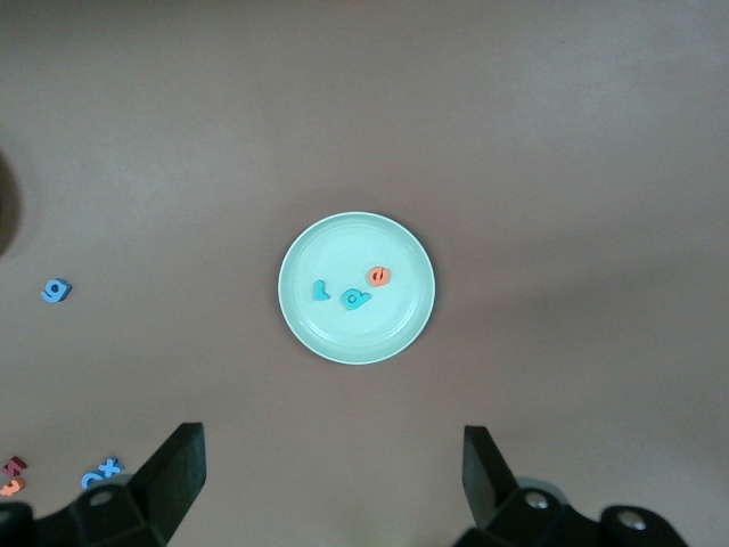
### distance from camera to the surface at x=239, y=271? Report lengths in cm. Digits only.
57.9

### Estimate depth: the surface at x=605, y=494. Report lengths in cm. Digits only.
64.9

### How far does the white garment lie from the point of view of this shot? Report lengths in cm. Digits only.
Not in the image

